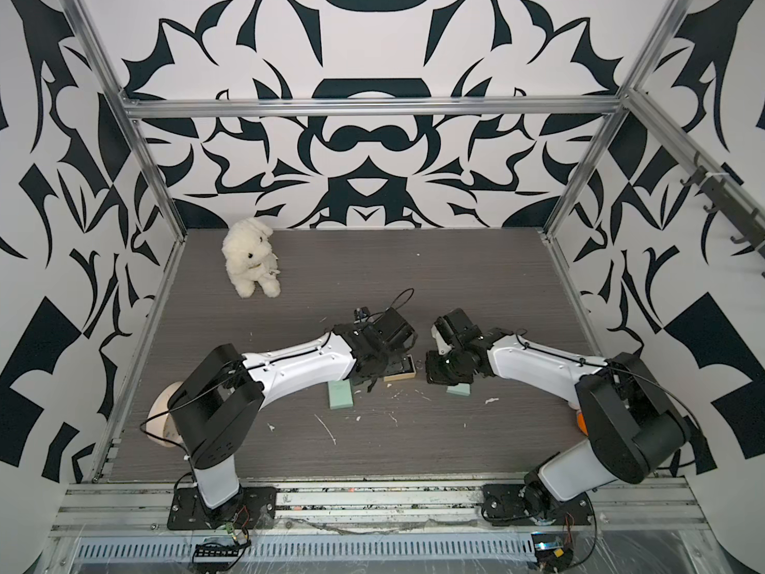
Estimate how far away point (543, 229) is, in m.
1.267
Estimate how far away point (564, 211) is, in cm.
118.1
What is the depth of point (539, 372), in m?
0.565
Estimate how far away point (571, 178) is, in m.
1.122
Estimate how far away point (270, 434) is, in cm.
85.2
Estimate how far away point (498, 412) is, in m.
0.885
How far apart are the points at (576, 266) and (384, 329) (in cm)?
78.9
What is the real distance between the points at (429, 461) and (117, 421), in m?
0.711
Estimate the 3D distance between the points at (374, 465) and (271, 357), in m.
0.440
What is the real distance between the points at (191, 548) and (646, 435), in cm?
75.6
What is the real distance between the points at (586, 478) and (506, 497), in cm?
24.7
